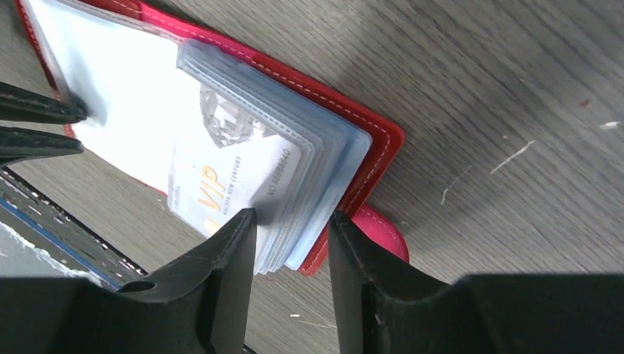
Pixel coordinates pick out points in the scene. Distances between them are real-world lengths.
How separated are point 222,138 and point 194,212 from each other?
5.6 cm

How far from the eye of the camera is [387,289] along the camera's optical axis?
0.231 feet

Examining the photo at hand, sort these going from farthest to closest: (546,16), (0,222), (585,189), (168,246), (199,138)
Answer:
(0,222)
(168,246)
(199,138)
(585,189)
(546,16)

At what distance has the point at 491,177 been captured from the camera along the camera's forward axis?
0.123m

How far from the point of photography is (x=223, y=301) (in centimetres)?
8.3

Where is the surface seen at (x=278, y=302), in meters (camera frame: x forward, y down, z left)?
(0.238, 0.080, 0.022)

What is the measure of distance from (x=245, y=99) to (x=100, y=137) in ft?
0.367

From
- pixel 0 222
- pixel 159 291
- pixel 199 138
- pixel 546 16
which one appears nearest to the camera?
pixel 159 291

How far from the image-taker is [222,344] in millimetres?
82

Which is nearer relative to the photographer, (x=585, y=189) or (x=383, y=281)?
(x=383, y=281)

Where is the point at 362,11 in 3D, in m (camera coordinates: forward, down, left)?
(0.105, -0.047, -0.014)

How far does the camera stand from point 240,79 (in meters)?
0.121

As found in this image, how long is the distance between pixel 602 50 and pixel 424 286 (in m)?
0.072

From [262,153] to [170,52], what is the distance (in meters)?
0.049

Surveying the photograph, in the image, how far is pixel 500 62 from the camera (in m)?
0.100

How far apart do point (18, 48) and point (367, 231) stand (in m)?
0.189

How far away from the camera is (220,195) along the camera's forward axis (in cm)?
15.4

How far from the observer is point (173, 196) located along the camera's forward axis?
6.90 inches

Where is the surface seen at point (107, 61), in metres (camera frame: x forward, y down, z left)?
(0.143, -0.046, 0.081)

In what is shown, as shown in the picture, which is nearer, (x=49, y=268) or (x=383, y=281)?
(x=383, y=281)

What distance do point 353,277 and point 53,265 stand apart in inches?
16.01

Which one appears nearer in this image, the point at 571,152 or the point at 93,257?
the point at 571,152

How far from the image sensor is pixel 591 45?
90mm
